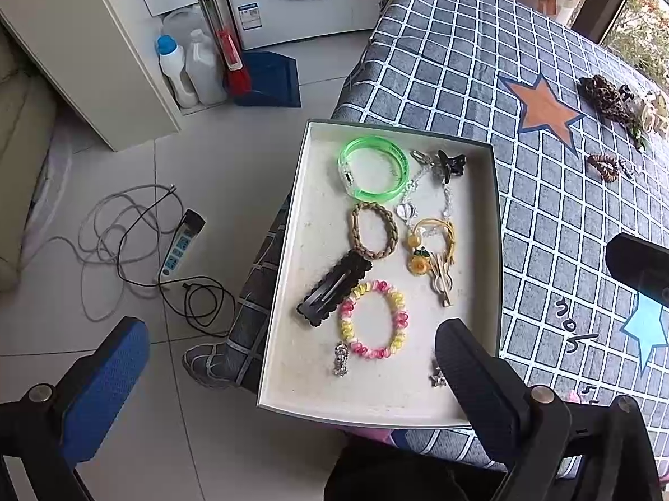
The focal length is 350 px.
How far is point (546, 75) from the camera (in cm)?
40.9
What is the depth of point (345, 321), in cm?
30.7
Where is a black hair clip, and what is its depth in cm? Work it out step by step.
Position in the image: (348, 272)
Opposite edges: (305, 318), (362, 256)
Size in pixels = sqrt((362 - 305)**2 + (318 - 256)**2) = 84 px
True size ~ 7.9 cm
Depth = focal length * true size / size in pixels = 350 * 7.9 / 84 = 32.9 cm
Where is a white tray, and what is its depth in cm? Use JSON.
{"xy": [379, 393], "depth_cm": 28.5}
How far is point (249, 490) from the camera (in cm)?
70.3
